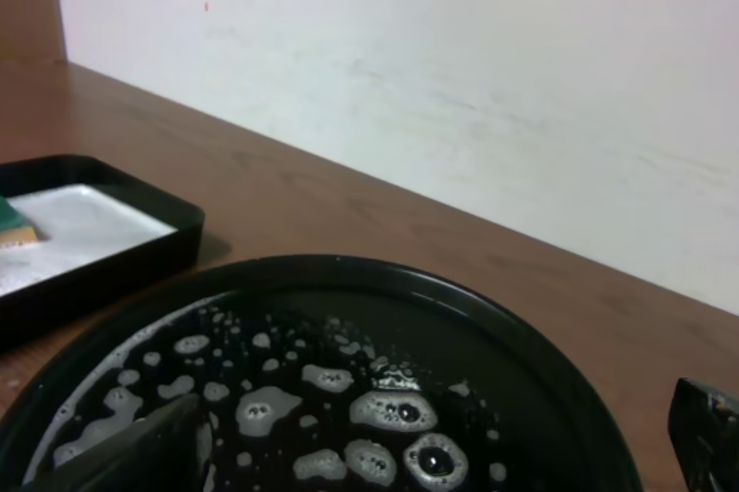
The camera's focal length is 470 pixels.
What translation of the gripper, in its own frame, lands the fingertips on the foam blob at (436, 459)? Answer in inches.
right: 0.2, down: 6.5, forward: 5.5

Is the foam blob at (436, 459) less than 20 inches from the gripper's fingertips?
Yes.

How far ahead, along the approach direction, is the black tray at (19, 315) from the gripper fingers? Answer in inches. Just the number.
6.9

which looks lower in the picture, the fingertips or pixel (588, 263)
The fingertips.

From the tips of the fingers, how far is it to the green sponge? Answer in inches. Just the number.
16.6

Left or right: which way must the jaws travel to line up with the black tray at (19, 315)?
left

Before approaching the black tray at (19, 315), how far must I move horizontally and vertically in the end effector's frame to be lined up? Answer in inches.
left: 10.2, down: 3.3

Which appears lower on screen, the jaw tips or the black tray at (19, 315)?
The jaw tips.

